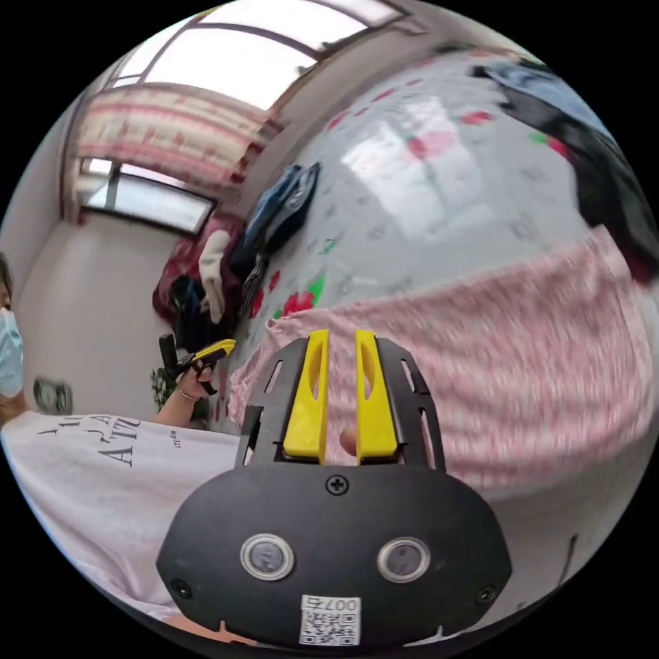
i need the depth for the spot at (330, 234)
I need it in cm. About 39.9 cm from the camera.
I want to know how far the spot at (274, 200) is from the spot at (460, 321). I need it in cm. My estimate is 62.7 cm.
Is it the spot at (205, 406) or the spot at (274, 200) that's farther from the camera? The more distant is the spot at (205, 406).
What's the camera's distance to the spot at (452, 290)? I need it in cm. Depth: 18.5 cm.
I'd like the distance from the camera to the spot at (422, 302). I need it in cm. Approximately 20.9 cm.
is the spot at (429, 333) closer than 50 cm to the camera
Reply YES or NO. YES
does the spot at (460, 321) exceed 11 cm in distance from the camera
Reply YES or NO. YES
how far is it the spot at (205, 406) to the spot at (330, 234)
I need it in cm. Around 134.2 cm.
